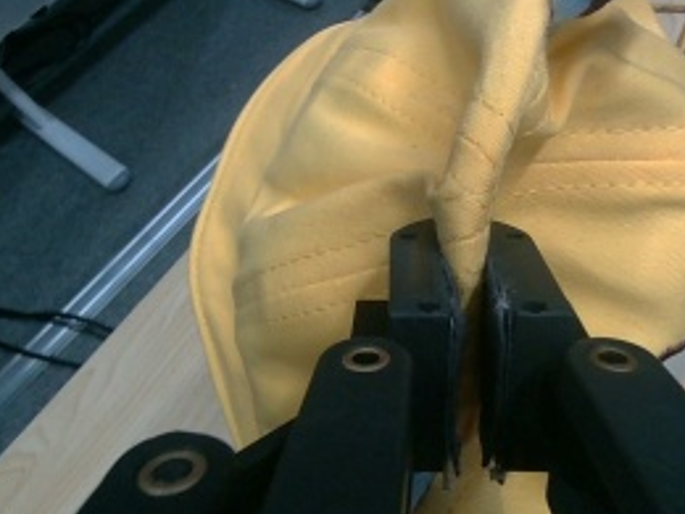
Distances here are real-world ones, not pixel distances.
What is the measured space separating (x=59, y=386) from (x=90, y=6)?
130.1 cm

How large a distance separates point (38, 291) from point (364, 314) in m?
1.470

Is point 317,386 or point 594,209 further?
point 594,209

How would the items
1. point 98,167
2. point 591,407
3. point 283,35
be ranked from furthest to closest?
point 283,35
point 98,167
point 591,407

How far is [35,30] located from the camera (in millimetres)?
1941

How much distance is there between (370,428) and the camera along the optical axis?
0.201 feet

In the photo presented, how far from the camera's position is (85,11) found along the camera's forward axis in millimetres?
1927

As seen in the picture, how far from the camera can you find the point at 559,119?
0.432ft

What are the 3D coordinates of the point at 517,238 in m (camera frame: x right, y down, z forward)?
(0.034, -0.003, 0.106)

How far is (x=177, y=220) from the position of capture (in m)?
1.387

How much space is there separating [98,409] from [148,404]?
0.141ft

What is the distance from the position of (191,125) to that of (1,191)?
533 mm

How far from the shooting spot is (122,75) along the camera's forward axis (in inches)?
67.58

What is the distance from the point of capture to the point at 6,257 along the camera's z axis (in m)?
1.473

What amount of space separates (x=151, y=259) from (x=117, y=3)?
103.5 centimetres

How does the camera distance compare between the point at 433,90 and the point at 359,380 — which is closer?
the point at 359,380

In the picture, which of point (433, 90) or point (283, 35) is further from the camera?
point (283, 35)

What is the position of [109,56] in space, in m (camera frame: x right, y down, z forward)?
(-0.689, -0.598, 1.776)

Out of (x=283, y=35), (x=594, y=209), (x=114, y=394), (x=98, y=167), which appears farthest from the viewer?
(x=283, y=35)

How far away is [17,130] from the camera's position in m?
1.708

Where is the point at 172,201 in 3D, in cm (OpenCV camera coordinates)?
(-40.2, -13.3, 142.0)

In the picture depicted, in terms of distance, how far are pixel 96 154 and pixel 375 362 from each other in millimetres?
1590

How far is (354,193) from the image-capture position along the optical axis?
135 mm
